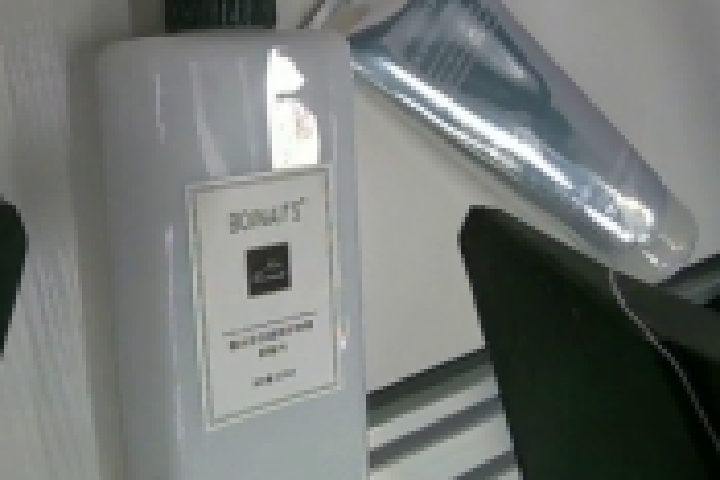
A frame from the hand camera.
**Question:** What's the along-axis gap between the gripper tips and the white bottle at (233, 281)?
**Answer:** Approximately 0.031 meters

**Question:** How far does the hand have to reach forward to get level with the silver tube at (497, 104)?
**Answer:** Approximately 0.125 meters

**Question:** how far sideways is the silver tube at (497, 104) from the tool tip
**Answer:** Right 0.098 meters

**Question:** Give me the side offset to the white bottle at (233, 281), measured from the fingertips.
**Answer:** Left 0.005 meters

